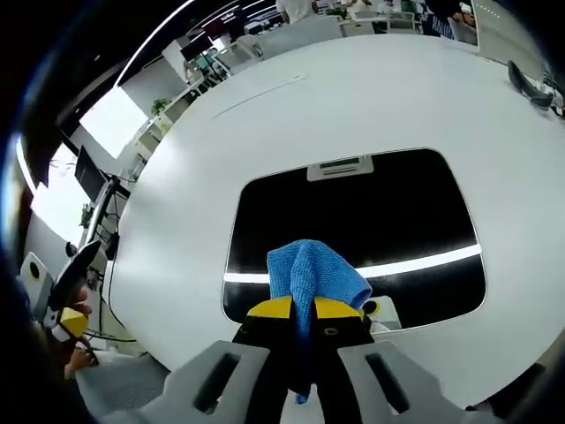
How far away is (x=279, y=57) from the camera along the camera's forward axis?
0.60m

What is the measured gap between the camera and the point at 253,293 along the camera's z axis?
15.3 cm

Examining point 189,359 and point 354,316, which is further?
point 189,359

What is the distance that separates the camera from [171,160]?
1.317 ft

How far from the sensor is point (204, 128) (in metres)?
0.40

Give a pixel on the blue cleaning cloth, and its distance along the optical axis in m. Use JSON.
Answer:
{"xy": [312, 276], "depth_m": 0.109}

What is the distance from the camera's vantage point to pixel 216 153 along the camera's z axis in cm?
30.2

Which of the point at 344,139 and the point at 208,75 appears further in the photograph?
the point at 208,75

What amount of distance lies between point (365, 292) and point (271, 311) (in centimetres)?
6.4

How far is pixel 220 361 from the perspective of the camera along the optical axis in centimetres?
4.8

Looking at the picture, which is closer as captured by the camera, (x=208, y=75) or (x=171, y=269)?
(x=171, y=269)

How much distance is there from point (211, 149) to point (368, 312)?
353 mm

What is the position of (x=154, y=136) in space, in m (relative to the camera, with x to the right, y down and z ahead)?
(-3.945, -2.267, 3.872)

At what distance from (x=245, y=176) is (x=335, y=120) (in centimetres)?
14.4

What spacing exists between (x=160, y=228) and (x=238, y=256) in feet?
0.67

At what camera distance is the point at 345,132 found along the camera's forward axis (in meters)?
0.21

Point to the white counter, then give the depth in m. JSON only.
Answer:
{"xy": [266, 123], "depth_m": 0.288}

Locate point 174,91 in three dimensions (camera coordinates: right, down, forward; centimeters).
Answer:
(-340.9, -360.2, 366.8)

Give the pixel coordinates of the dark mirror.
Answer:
(353, 213)

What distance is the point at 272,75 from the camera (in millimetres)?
442
